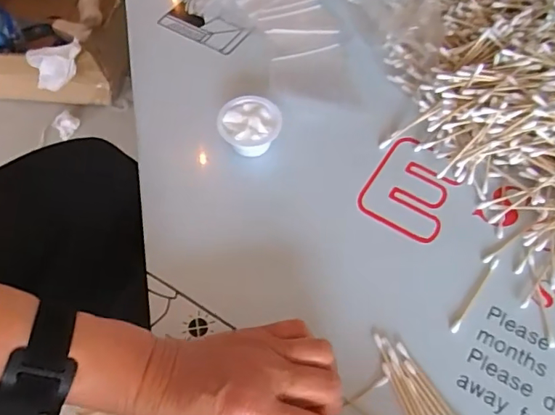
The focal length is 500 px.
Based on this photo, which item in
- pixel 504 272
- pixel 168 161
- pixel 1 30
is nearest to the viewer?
pixel 504 272

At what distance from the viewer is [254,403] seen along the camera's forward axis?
0.908 ft

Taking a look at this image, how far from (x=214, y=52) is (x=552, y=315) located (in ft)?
1.256

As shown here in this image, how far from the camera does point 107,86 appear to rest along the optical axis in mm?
1026

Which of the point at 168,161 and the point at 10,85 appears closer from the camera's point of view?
the point at 168,161

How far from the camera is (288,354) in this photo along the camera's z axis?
1.005ft

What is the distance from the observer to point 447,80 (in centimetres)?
41.4

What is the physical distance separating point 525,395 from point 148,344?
252 millimetres

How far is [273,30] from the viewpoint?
0.517 m

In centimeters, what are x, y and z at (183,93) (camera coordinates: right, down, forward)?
(-9.3, -11.2, 49.6)

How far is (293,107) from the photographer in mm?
467

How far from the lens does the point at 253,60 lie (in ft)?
1.647

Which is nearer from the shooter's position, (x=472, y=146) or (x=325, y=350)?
(x=325, y=350)

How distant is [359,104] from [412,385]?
0.813 feet

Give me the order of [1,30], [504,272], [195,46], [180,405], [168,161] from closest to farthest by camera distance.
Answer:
[180,405] → [504,272] → [168,161] → [195,46] → [1,30]

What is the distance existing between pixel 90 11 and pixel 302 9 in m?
0.832

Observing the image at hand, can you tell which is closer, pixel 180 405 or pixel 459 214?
pixel 180 405

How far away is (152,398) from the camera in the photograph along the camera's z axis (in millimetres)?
291

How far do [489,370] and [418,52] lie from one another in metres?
0.285

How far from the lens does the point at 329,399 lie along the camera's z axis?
298 millimetres

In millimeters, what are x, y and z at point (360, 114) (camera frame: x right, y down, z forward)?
(75, -84, 456)

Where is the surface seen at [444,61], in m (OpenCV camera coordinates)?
(0.151, -0.132, 0.456)

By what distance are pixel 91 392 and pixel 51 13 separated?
113.0cm
